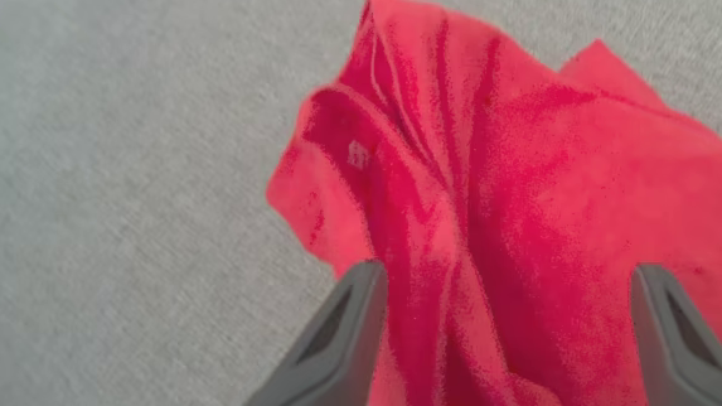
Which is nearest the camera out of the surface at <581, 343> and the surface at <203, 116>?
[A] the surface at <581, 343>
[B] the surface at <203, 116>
A
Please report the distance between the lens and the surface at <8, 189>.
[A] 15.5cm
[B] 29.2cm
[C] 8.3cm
B
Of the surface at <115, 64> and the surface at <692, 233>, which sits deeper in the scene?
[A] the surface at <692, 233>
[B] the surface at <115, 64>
B
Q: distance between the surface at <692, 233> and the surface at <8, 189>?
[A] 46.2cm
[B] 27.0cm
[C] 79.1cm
B
